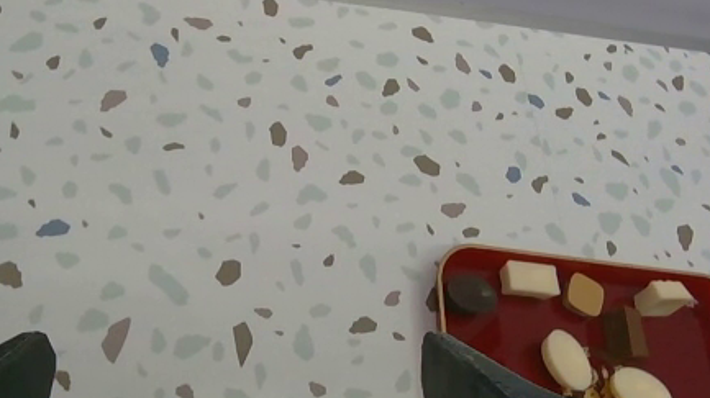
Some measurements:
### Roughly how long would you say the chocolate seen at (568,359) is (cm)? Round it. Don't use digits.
Four centimetres.

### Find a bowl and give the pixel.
Bowl not found.

